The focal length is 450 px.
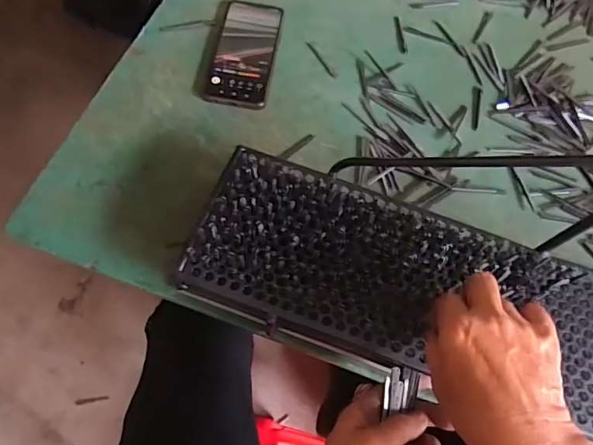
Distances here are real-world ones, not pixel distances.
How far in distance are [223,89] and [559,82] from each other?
1.406 feet

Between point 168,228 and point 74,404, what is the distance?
0.680m

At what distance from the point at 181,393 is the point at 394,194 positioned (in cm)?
31.6

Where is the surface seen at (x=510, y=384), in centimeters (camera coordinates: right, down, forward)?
(12.3, 9.3, 25.5)

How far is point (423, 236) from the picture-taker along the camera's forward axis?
1.276 ft

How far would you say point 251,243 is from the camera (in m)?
0.386

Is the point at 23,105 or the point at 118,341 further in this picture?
the point at 23,105

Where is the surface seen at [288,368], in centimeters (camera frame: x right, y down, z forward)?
(-1.7, 31.6, 96.9)

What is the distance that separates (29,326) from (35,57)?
858 millimetres

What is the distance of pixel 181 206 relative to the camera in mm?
485

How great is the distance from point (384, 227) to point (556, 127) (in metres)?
0.318

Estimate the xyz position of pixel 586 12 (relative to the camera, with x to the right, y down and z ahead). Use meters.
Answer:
(0.414, -0.301, 0.641)

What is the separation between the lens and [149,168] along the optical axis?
0.486 m

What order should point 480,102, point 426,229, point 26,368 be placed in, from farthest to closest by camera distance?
1. point 26,368
2. point 480,102
3. point 426,229

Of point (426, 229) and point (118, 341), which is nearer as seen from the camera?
point (426, 229)

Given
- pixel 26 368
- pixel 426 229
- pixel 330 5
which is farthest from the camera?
pixel 26 368

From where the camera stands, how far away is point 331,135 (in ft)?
1.718

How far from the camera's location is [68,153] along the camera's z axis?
1.577ft

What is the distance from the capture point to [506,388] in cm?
25.4

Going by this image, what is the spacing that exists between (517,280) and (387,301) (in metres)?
0.112

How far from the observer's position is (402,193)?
49.9cm

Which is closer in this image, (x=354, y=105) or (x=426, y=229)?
(x=426, y=229)

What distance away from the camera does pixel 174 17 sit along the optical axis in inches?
23.02
